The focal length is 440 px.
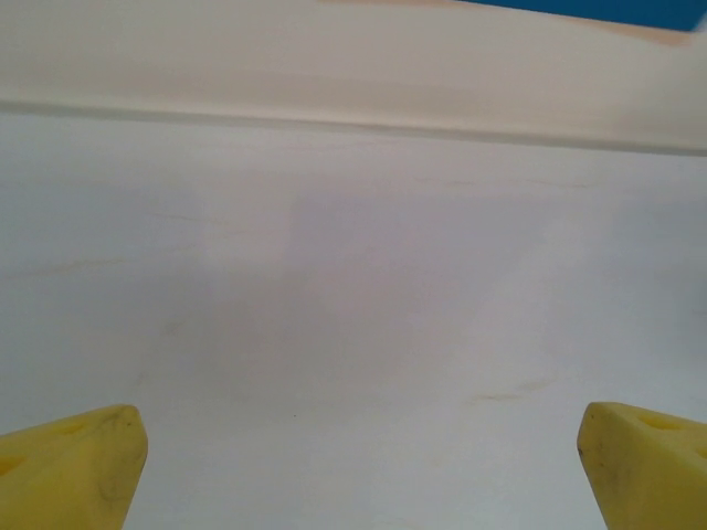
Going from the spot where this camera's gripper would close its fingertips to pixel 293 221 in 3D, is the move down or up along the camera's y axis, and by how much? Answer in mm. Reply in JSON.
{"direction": "up", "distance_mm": 72}

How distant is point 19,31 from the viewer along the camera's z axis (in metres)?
0.380

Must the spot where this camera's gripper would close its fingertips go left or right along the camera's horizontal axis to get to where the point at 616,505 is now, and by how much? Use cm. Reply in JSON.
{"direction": "right", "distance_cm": 4.8}

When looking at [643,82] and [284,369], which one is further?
[643,82]

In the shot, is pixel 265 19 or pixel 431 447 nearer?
pixel 431 447

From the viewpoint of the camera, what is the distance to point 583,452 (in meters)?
0.093

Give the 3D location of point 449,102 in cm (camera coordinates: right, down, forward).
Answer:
(10.8, -18.4, 49.2)

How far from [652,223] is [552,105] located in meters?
0.176

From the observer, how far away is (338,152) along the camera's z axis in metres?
0.439

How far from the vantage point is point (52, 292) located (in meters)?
0.297

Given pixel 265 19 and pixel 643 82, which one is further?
pixel 643 82

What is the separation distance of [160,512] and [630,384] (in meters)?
0.335

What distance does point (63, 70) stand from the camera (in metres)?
0.411

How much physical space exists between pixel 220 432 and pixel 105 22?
366 mm

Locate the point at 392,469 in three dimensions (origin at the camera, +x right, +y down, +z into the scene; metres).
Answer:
(0.024, 0.126, 0.265)

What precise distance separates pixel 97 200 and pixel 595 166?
1.706ft

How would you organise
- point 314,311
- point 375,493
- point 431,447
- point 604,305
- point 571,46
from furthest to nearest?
point 571,46 → point 604,305 → point 314,311 → point 431,447 → point 375,493

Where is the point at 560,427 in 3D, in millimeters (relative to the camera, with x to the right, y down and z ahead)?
(144, 114, 300)

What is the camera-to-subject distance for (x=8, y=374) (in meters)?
0.260

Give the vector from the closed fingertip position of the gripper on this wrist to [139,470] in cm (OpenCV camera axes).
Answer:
(-4.9, 1.0, 0.1)

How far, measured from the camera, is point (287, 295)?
1.074 feet

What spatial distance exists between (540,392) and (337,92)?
0.351m

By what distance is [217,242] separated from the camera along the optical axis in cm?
34.6

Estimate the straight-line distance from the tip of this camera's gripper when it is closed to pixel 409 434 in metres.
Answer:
0.204

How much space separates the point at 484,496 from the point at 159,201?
1.068 ft

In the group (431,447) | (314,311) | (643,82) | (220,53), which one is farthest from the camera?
(643,82)

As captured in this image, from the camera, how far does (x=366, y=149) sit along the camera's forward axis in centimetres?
44.9
